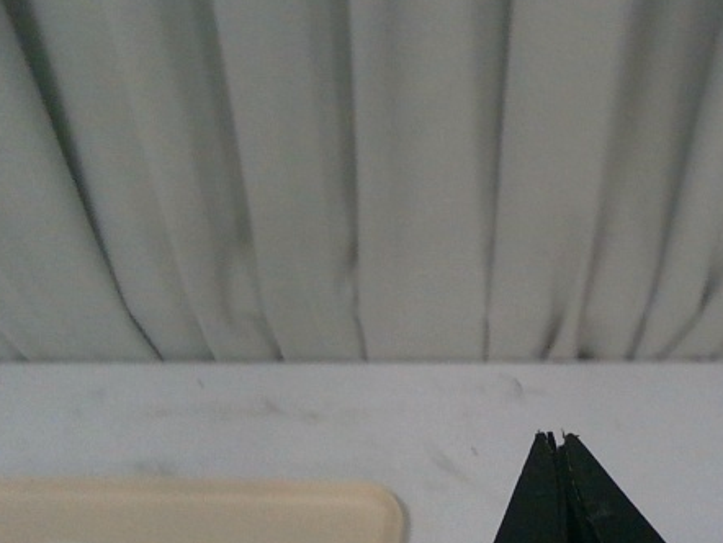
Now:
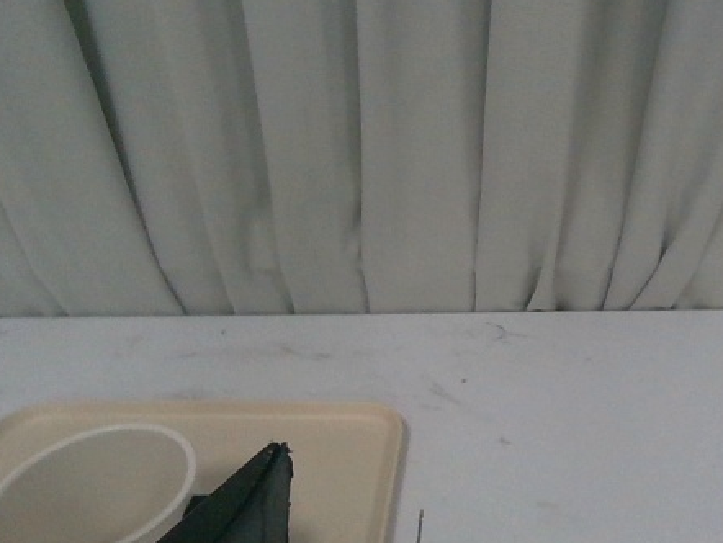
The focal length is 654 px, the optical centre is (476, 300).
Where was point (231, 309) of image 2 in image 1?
[211, 355]
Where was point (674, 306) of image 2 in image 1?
[714, 356]
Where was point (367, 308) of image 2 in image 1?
[364, 356]
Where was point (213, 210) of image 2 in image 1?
[185, 249]
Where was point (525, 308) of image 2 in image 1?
[545, 358]
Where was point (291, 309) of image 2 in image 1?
[279, 356]
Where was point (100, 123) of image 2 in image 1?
[52, 149]
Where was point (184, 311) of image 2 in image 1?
[157, 356]
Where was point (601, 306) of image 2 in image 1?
[631, 357]
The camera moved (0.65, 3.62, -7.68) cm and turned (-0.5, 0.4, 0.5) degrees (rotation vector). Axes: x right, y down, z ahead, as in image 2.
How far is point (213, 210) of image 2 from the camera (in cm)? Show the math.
Match in image 1: (185, 249)
Lens distortion: small
Corrected for the turn = (185, 249) rotated by (0.5, -0.4, -0.5) degrees = (179, 246)
Parallax in y = 246 - 210 = 36 px
Pixels from centre = 246 - 300 = -54 px
Depth = (focal length * move down - pixels from centre * move ahead) / parallax = (654 * 3.62 - (-54) * (-7.68)) / 36 = (2367.48 - 414.72) / 36 = 1952.76 / 36 = 54.2 cm
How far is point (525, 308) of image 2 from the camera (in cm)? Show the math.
Match in image 1: (545, 358)
Lens distortion: small
Corrected for the turn = (545, 358) rotated by (0.5, -0.4, -0.5) degrees = (541, 352)
Parallax in y = 352 - 308 = 44 px
Pixels from centre = 352 - 300 = 52 px
Depth = (focal length * move down - pixels from centre * move ahead) / parallax = (654 * 3.62 - 52 * (-7.68)) / 44 = (2367.48 - (-399.36)) / 44 = 2766.84 / 44 = 62.9 cm
